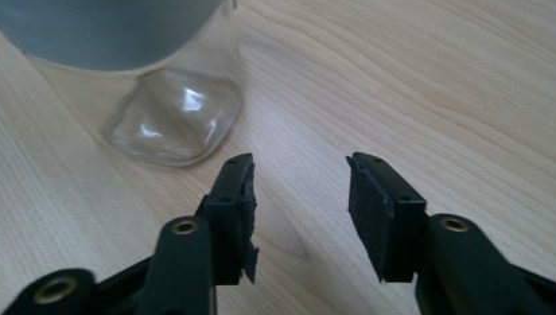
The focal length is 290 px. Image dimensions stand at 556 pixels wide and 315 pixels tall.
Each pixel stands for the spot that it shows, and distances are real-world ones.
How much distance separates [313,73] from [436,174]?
0.096 metres

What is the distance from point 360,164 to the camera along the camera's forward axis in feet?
0.306

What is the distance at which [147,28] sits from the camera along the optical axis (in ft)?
0.282

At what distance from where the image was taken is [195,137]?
164 mm

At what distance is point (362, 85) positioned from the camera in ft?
0.607

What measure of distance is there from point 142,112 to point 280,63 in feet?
0.304

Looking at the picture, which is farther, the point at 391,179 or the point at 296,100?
the point at 296,100

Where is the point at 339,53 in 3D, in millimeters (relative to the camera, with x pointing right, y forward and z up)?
(43, 201, 72)

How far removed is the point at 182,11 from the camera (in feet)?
0.303

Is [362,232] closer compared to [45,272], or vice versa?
[362,232]

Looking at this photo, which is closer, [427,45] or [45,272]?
[45,272]

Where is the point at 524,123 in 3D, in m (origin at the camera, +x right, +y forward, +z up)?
(0.144, 0.170, 0.020)

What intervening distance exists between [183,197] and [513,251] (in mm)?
157

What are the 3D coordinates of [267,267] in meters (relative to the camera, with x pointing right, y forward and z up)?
(-0.005, 0.129, -0.048)

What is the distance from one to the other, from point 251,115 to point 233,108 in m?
0.012

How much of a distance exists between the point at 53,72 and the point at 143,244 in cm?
14.2

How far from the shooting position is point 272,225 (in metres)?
0.139

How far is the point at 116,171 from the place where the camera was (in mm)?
153

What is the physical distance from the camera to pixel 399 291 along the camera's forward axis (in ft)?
0.408

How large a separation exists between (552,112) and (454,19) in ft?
0.316

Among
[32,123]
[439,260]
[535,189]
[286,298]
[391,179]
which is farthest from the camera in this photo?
[32,123]

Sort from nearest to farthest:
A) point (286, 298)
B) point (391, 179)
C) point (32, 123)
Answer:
point (391, 179), point (286, 298), point (32, 123)

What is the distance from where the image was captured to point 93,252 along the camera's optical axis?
0.132m
